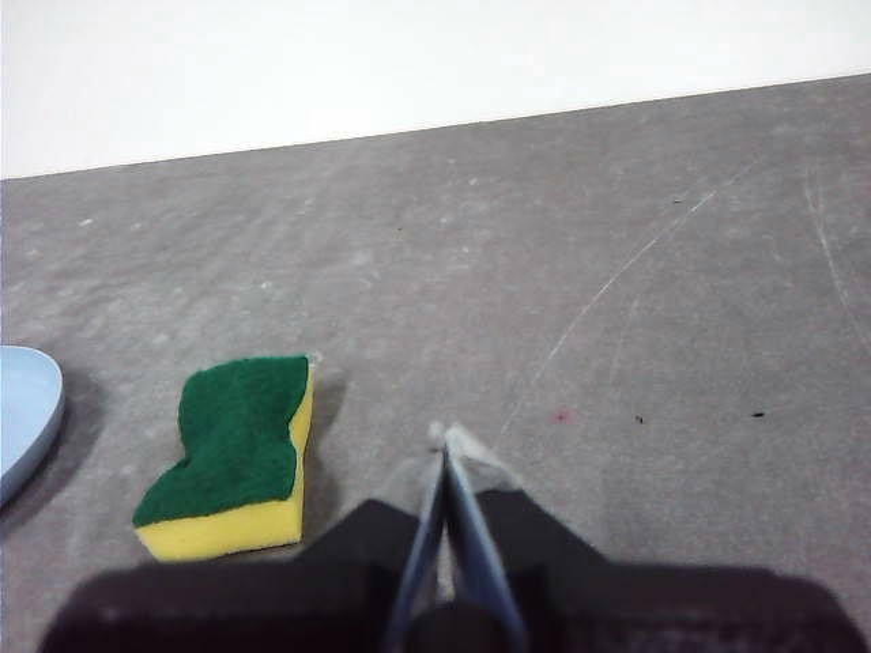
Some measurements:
Q: If the plate at 31,380 were slid sideways to the nearer side edge of the photo, which edge would it reach, right or left?
A: left
Q: Relative to the plate at 31,380, is the camera's pointing error a rightward one?
A: yes
Q: If the sponge at 232,497 were nudged toward the picture's centre line, which way would it travel, left or right?
A: right
